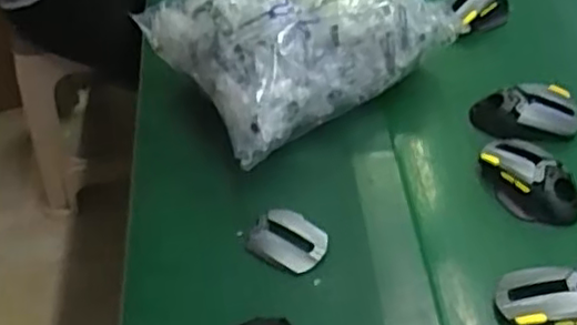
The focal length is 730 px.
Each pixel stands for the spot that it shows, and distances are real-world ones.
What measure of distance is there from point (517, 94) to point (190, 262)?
403 mm

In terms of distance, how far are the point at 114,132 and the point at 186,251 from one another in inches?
37.03

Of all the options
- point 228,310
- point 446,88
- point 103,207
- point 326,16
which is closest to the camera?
point 228,310

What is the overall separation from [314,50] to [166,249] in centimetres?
26.4

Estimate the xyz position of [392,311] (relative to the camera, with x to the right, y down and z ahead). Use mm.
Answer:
(96, 137, 682)

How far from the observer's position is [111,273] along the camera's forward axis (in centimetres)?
151.6

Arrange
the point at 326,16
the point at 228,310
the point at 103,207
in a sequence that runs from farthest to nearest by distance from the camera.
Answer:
the point at 103,207 > the point at 326,16 > the point at 228,310

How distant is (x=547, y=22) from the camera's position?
37.34 inches

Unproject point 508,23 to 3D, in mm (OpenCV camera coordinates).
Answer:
(289, -182, 958)

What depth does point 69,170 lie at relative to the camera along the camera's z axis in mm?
1593

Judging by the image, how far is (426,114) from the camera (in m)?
0.892

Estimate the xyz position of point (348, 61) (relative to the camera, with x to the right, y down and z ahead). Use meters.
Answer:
(0.067, -0.112, 0.809)

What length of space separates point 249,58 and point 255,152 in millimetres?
100

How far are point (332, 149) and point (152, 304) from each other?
10.49 inches

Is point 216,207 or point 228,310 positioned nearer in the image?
point 228,310

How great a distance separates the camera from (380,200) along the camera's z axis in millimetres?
762

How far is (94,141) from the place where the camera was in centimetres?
163.5

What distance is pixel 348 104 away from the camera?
32.56 inches

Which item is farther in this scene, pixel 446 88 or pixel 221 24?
pixel 446 88

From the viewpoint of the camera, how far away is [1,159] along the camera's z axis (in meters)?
1.777

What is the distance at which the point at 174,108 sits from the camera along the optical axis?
87.5 centimetres

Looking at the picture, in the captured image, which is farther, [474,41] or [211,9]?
[474,41]

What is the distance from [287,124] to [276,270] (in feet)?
0.501
